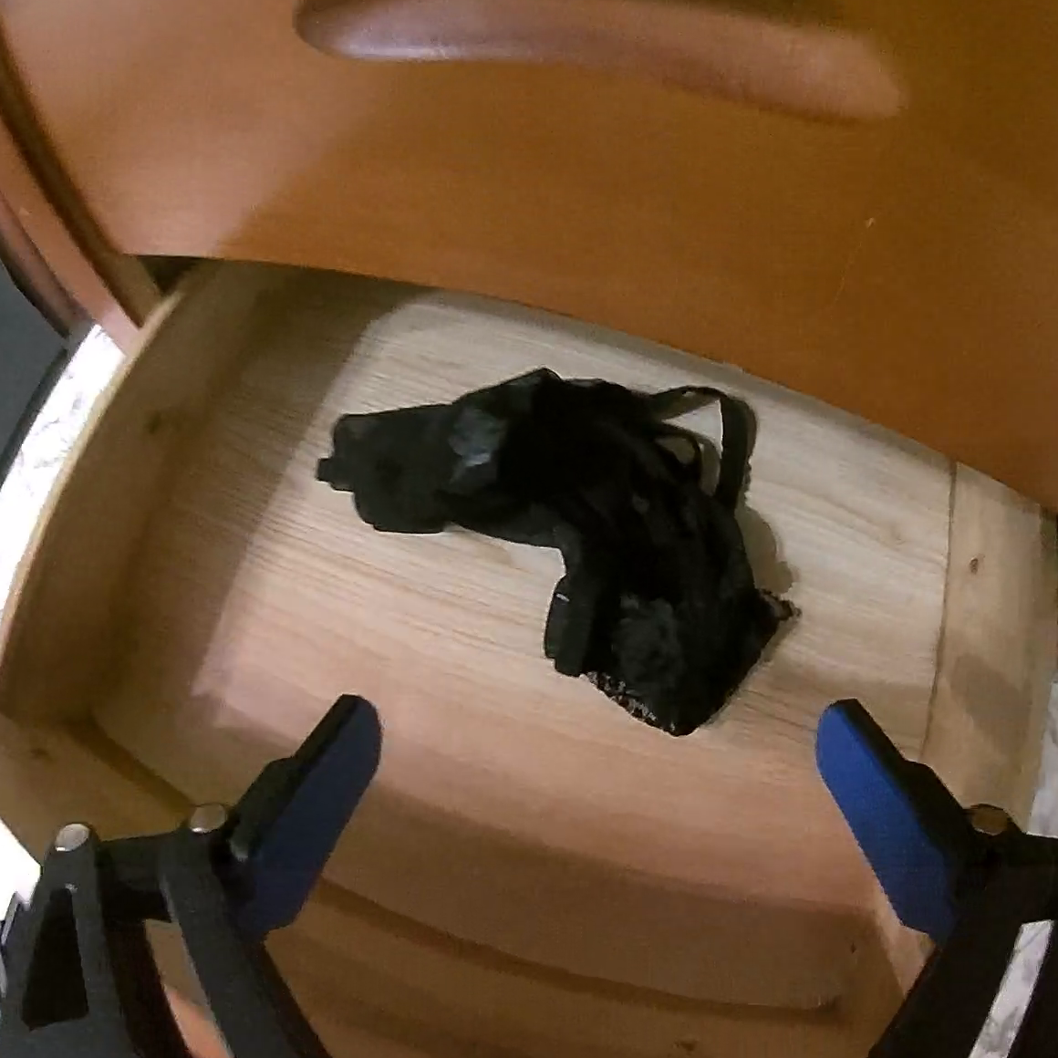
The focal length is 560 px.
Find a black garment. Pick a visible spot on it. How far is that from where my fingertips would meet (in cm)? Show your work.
Where the fingertips would meet: at (598, 693), depth ≈ 12.9 cm
Black garment: at (657, 611), depth ≈ 17.7 cm
Forward = object depth − fingertip depth = 17.7 − 12.9 = 4.8 cm
Right of the fingertips ≈ 1.9 cm
Down from the fingertips ≈ -1.3 cm
Distance = √(forward² + right² + down²) = √(4.8² + 1.9² + (-1.3)²) = 5.3 cm
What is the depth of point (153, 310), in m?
0.17
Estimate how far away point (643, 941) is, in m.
0.16
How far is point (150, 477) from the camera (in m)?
0.18
